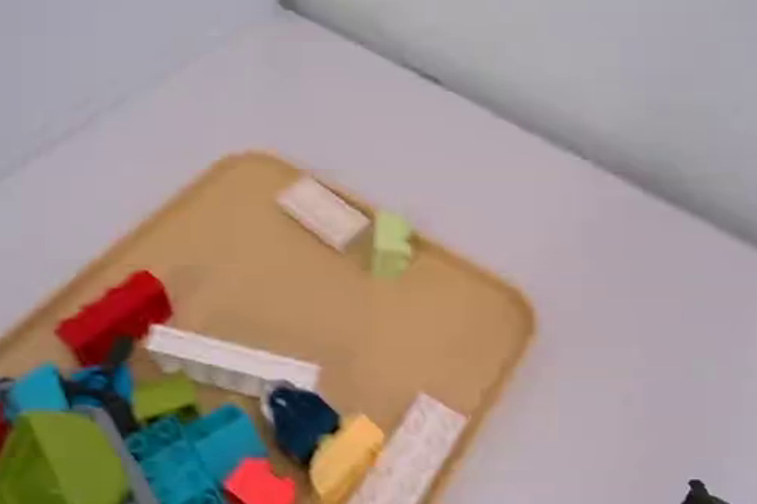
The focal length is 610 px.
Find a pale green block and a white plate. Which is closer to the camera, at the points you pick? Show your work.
Pale green block: at (393, 244), depth ≈ 41.0 cm
White plate: at (400, 473), depth ≈ 34.0 cm
Comparison: 34.0 < 41.0
Closer to the camera: white plate
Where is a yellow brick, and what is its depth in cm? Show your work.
Location: (346, 462)
Edge pixels: (315, 492), (374, 423)
Size in pixels = √((374 - 315)² + (492 - 423)²) = 91 px
Actual size ≈ 4.9 cm
Distance = focal length × actual size / size in pixels = 610 × 4.9 / 91 = 32.8 cm
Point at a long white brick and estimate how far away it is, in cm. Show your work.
Location: (231, 360)
Edge pixels: (147, 345), (315, 389)
Size in pixels = √((315 - 147)² + (389 - 345)²) = 174 px
Actual size ≈ 9.7 cm
Distance = focal length × actual size / size in pixels = 610 × 9.7 / 174 = 34.0 cm
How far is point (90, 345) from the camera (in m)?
0.346
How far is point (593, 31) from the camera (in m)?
0.477
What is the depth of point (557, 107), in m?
0.537
